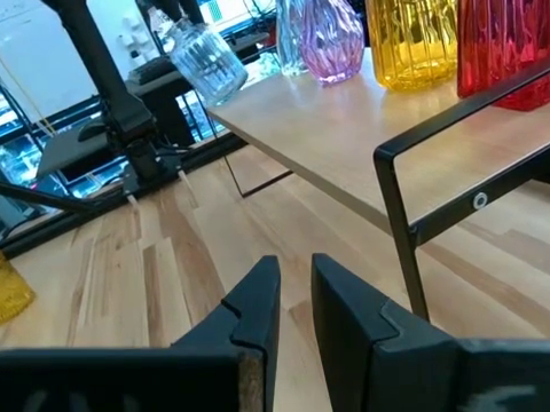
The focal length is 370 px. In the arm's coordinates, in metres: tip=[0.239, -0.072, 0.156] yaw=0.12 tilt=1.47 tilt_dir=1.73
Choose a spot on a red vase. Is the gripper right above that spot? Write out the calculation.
Red vase: at (512, 30)
Spot straight below the gripper: below the picture
Error right in the picture ≈ 0.133 m
Error up in the picture ≈ 0.118 m
Picture right, in the arm's axes = (cos(yaw), sin(yaw)) = (cos(0.12), sin(0.12)) = (0.993, 0.120)
Picture up, in the arm's axes = (-sin(yaw), cos(yaw)) = (-0.120, 0.993)
Move = error right * picture right + error up * picture up = 0.133 * (0.993, 0.120) + 0.118 * (-0.120, 0.993) = (0.118, 0.133) m
New position = tip + move = (0.239, -0.072) + (0.118, 0.133) = (0.357, 0.061) m
Length of the move = sqrt(0.118^2 + 0.133^2) = 0.178 m
Lined up (within 0.02 m)? 0.178 >= 0.02, so no
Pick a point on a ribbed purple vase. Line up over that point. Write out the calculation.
Ribbed purple vase: at (332, 45)
Spot straight below the gripper: below the picture
Error right in the picture ≈ 0.071 m
Error up in the picture ≈ 0.288 m
Picture right, in the arm's axes = (cos(yaw), sin(yaw)) = (cos(0.12), sin(0.12)) = (0.993, 0.120)
Picture up, in the arm's axes = (-sin(yaw), cos(yaw)) = (-0.120, 0.993)
Move = error right * picture right + error up * picture up = 0.071 * (0.993, 0.120) + 0.288 * (-0.120, 0.993) = (0.036, 0.295) m
New position = tip + move = (0.239, -0.072) + (0.036, 0.295) = (0.275, 0.223) m
Length of the move = sqrt(0.036^2 + 0.295^2) = 0.297 m
Lined up before the move (within 0.02 m)? 0.297 >= 0.02, so no
